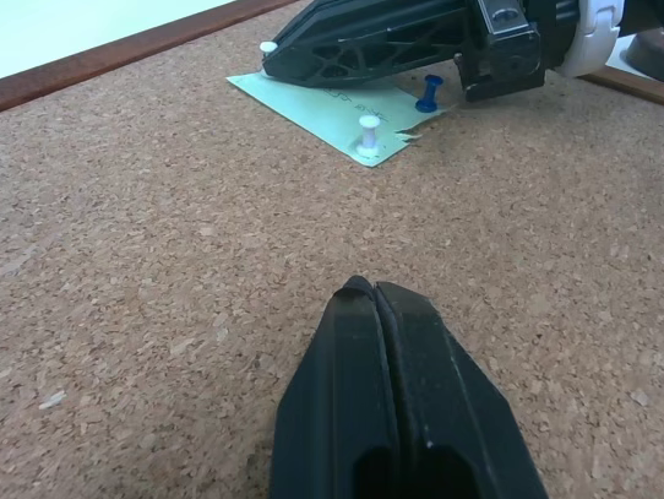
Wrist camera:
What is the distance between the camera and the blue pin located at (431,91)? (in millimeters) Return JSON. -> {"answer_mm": 178}
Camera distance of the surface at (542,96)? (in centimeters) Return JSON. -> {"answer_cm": 20.0}
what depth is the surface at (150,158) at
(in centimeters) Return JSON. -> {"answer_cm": 14.9}
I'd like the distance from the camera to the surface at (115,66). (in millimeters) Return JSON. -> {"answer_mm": 193}
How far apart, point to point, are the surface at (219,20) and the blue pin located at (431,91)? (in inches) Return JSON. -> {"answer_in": 4.6}
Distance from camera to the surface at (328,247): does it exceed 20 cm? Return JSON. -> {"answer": false}
